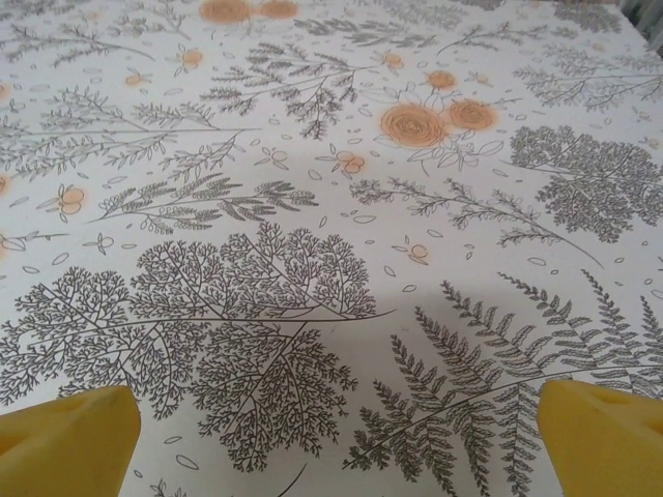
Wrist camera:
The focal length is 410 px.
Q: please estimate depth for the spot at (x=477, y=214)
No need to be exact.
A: 21 cm
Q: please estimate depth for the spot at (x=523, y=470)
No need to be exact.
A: 15 cm
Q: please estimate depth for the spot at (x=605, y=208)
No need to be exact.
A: 22 cm
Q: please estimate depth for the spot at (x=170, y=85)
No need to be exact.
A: 25 cm
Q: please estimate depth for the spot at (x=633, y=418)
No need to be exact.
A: 7 cm
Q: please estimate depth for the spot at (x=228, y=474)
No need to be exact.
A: 14 cm
